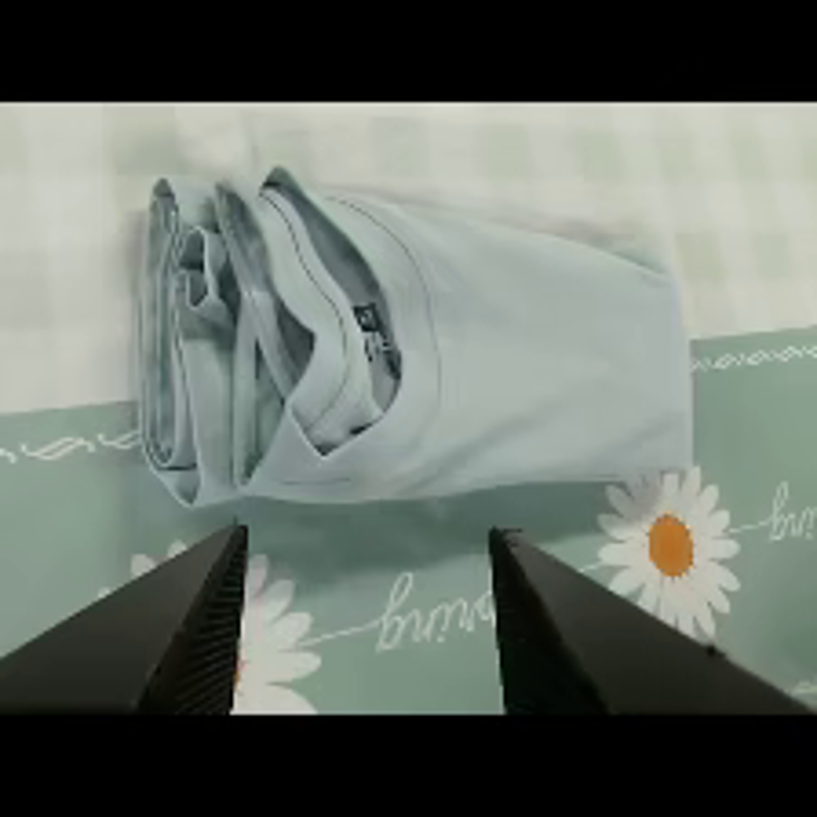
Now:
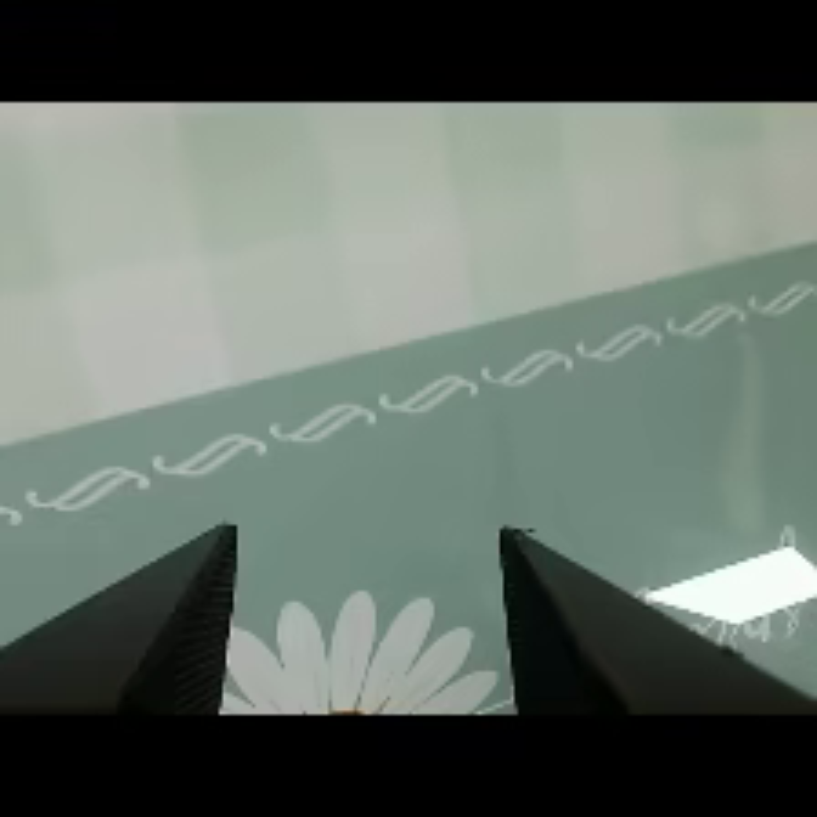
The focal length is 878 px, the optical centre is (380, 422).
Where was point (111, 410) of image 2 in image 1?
[74, 403]
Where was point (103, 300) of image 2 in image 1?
[78, 343]
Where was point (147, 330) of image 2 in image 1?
[100, 362]
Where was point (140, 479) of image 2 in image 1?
[87, 446]
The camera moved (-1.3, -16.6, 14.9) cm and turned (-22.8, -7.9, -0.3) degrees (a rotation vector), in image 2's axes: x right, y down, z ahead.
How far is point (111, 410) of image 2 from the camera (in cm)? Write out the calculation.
In image 1: (74, 403)
Lens distortion: small
Without the rotation = (74, 403) rotated by (22.8, 7.9, 0.3) degrees = (185, 37)
Parallax in y = 37 - 410 = -373 px
Pixels from centre = 37 - 422 = -385 px
Depth = (focal length · move down - pixels from centre · move ahead) / parallax = (878 · (-16.6) - (-385) · 14.9) / (-373) = (-14574.8 - (-5736.5)) / (-373) = -8838.3 / (-373) = 23.7 cm
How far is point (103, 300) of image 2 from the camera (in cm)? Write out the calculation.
In image 1: (78, 343)
Lens distortion: small
Without the rotation = (78, 343) rotated by (22.8, 7.9, 0.3) degrees = (182, -34)
Parallax in y = -34 - 300 = -334 px
Pixels from centre = -34 - 422 = -456 px
Depth = (focal length · move down - pixels from centre · move ahead) / parallax = (878 · (-16.6) - (-456) · 14.9) / (-334) = (-14574.8 - (-6794.4)) / (-334) = -7780.4 / (-334) = 23.3 cm
